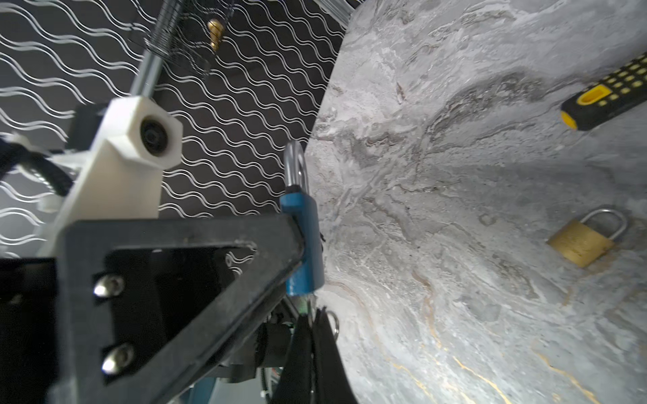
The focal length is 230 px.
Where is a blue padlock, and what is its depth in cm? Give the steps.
Position in the image: (297, 202)
Opposite edges: (294, 140), (306, 294)
Apparent size = sqrt((306 - 294)**2 + (294 - 140)**2) = 154 px
Actual size ~ 6.0 cm
Depth = focal length * actual size / apparent size = 230 * 6.0 / 154 = 9.0 cm
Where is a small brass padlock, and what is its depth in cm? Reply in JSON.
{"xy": [578, 241], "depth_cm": 16.3}
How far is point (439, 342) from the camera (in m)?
0.226
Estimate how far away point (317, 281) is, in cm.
8.3
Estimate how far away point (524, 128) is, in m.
0.219
